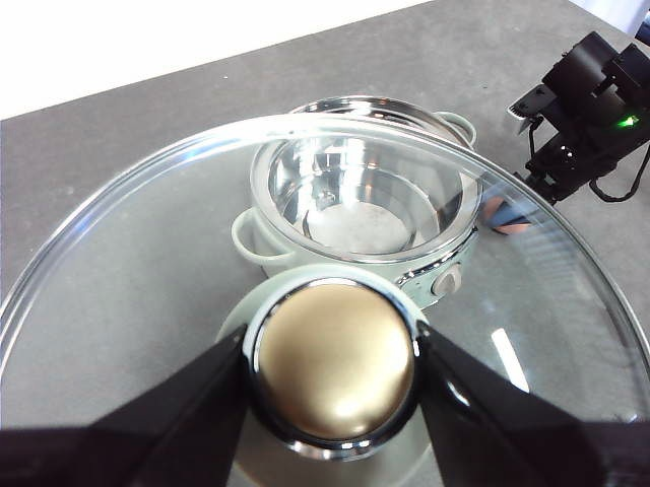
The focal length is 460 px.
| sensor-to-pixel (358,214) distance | 481 mm |
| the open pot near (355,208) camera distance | 483 mm |
